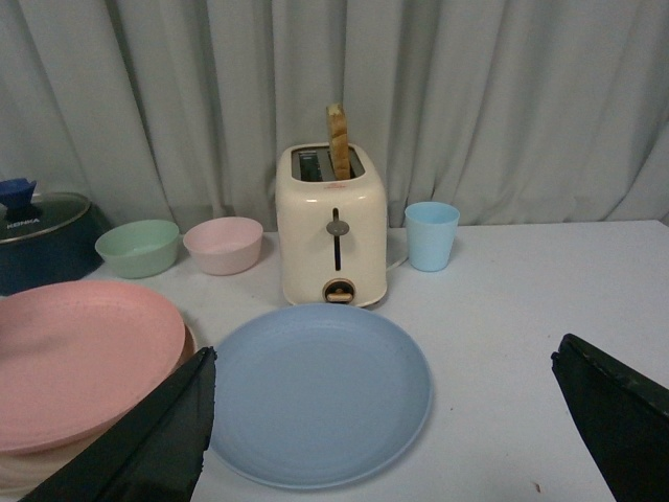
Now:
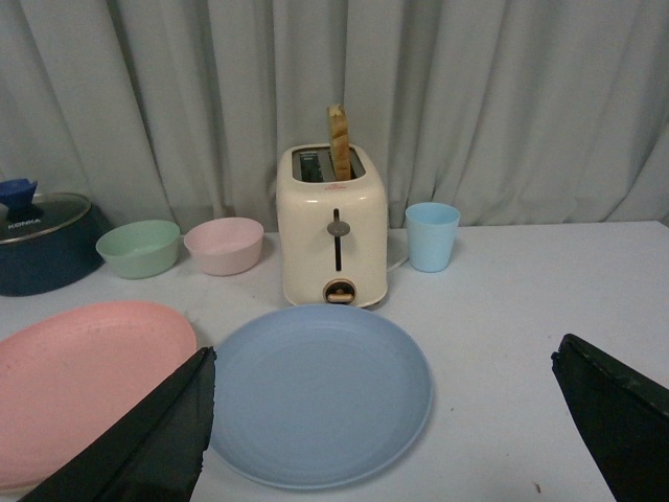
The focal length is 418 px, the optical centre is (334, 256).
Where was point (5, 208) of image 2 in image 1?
[4, 208]
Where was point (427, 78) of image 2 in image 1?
[426, 78]
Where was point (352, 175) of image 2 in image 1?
[352, 174]
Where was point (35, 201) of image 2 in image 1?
[33, 201]
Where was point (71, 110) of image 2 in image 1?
[70, 109]
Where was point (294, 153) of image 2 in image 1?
[293, 152]
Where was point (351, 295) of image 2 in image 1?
[351, 294]
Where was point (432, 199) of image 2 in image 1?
[431, 198]
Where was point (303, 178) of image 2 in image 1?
[302, 177]
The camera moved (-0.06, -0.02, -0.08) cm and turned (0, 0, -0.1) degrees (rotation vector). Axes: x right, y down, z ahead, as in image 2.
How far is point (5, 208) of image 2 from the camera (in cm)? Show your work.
Same point in image 1: (4, 208)
Lens distortion: small
With the camera's turn undone = (4, 208) rotated by (0, 0, 0.1) degrees = (4, 207)
Shift in x = 4 - 5 = -1 px, too small to triangulate
Estimated depth ≈ 59.4 cm
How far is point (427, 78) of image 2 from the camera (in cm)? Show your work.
Same point in image 1: (426, 78)
Lens distortion: small
With the camera's turn undone = (426, 78) rotated by (0, 0, 0.1) degrees = (426, 78)
Shift in x = 426 - 427 = -1 px, too small to triangulate
Estimated depth ≈ 58.4 cm
